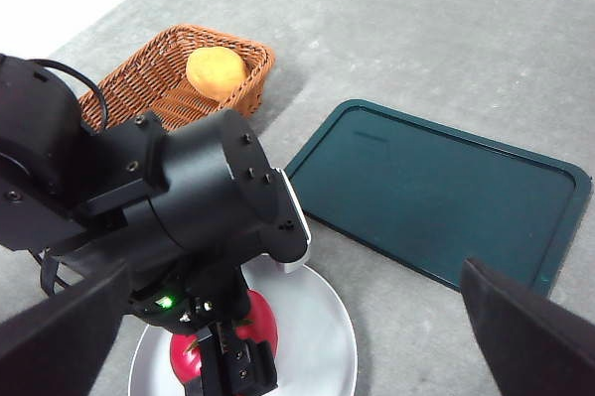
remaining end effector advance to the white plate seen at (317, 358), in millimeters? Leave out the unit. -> 172
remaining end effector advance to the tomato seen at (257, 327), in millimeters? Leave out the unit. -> 159
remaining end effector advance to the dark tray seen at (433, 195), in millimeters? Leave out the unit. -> 285
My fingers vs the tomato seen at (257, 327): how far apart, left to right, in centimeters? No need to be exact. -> left by 3
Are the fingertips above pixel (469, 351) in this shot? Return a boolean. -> True
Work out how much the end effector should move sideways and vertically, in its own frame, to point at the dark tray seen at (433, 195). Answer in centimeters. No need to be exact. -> right by 13 / down by 11
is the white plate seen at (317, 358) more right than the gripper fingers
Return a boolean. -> True
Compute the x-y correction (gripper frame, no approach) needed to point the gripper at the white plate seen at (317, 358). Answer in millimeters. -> right by 17 / down by 199
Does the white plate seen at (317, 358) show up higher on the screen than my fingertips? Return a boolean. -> False
